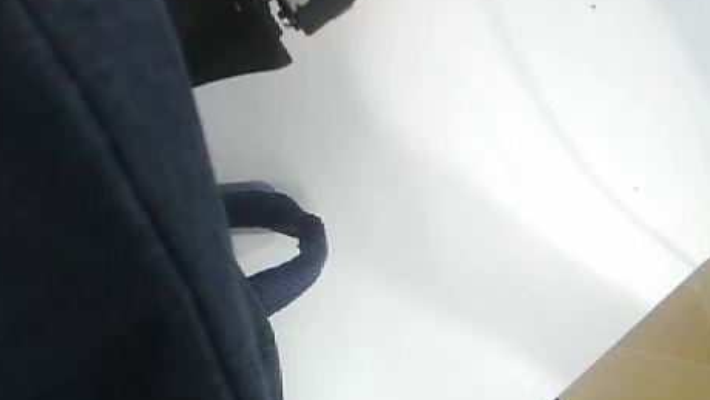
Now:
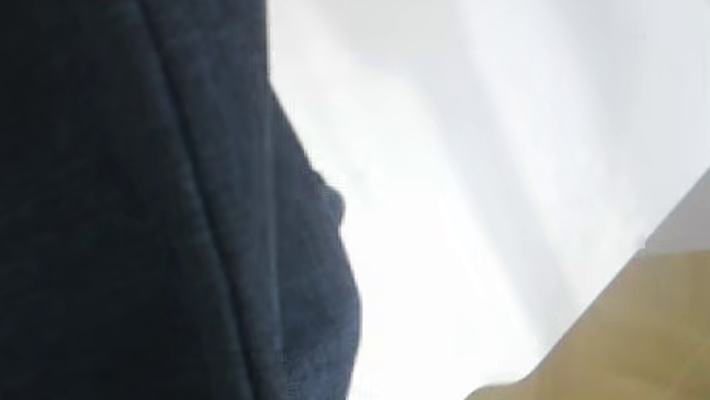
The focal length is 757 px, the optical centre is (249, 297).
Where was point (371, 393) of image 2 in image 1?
[589, 261]
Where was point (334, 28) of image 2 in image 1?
out of view
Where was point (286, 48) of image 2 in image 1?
out of view
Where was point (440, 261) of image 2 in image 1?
[681, 113]
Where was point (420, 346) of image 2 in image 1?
[650, 211]
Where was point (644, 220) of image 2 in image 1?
out of view
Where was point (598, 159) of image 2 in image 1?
out of view
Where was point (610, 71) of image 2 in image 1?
out of view
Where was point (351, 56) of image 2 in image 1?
out of view
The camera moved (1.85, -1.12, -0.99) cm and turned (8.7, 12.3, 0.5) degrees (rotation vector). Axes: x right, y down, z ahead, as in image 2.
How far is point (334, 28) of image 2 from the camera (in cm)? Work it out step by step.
Same point in image 1: out of view, so can't triangulate
Depth ≈ 41.9 cm
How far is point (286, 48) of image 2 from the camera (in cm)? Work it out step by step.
Same point in image 1: out of view, so can't triangulate
Depth ≈ 39.8 cm
